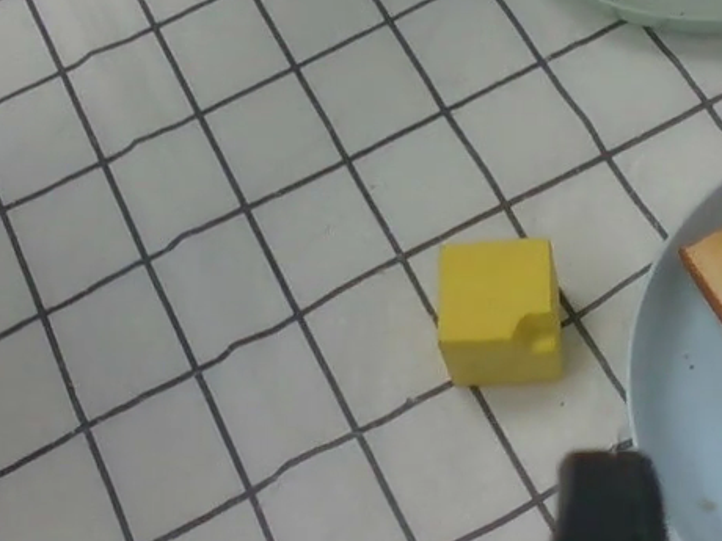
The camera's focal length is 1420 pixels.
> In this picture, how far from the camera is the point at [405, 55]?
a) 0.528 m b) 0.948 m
a) 0.528 m
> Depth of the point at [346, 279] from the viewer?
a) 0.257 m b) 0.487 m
b) 0.487 m
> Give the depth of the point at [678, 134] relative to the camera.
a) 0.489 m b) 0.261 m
a) 0.489 m
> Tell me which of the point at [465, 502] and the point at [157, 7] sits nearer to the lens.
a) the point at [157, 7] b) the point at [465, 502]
b) the point at [465, 502]
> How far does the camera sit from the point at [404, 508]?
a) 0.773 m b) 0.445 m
b) 0.445 m
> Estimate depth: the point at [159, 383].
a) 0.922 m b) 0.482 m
b) 0.482 m
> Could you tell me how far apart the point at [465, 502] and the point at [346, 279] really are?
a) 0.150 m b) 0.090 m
b) 0.090 m
